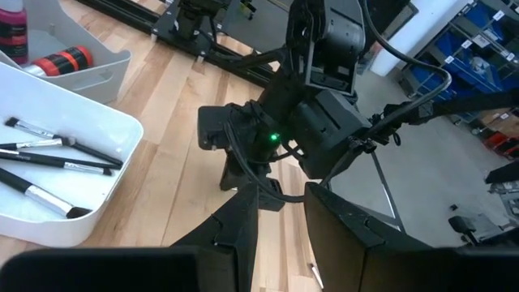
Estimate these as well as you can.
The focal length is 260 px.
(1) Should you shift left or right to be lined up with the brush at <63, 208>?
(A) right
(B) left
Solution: (B) left
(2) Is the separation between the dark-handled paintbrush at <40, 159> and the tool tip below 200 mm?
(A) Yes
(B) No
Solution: (B) No
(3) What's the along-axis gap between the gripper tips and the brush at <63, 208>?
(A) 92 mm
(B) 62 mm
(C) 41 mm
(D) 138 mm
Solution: (D) 138 mm
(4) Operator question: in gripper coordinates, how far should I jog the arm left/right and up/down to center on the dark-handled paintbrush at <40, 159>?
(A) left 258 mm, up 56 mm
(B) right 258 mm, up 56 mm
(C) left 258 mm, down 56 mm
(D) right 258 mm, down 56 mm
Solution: (C) left 258 mm, down 56 mm
